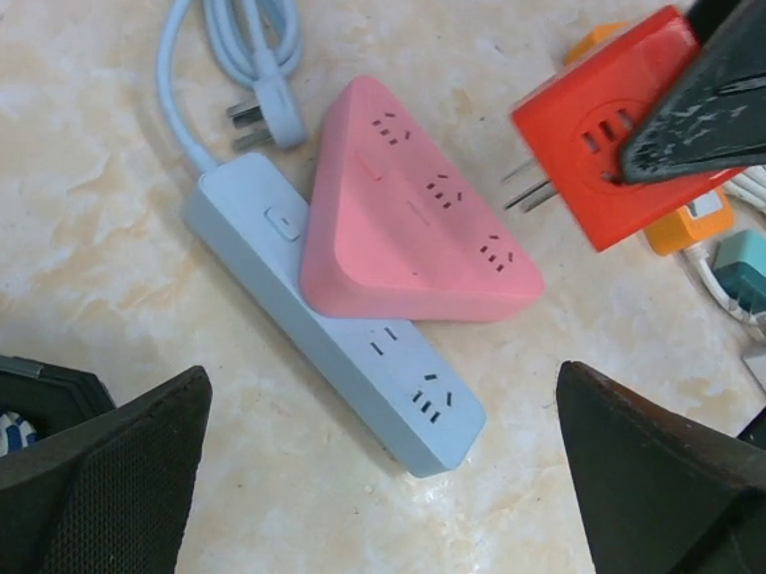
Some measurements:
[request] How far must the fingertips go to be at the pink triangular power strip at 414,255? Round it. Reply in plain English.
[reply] The fingertips are 5 in from the pink triangular power strip at 414,255.
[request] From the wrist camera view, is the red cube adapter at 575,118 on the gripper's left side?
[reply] no
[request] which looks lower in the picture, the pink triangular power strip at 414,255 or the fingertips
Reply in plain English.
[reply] In the picture, the fingertips appear lower than the pink triangular power strip at 414,255.
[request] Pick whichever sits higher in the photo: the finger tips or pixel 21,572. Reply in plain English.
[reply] The finger tips are higher in the photo.
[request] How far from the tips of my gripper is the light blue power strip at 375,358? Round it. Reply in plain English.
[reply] The fingertips are 4 in from the light blue power strip at 375,358.
